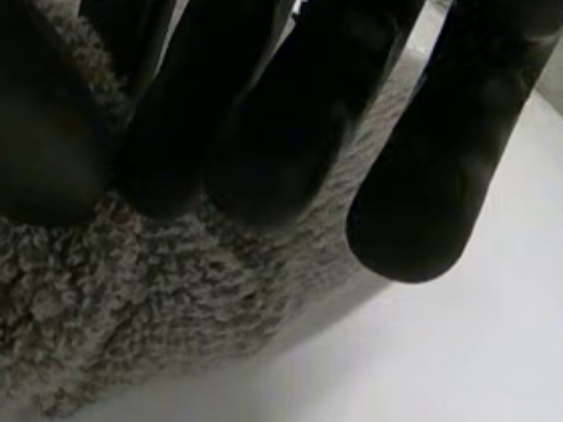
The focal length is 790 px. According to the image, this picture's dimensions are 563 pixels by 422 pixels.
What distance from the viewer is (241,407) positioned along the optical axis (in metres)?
0.162

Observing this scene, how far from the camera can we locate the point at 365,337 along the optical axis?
21.3 centimetres

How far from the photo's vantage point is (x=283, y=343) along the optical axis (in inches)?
7.30

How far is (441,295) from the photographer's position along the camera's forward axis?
26.9 cm

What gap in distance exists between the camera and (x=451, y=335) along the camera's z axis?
0.247 m

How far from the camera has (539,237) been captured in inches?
15.14
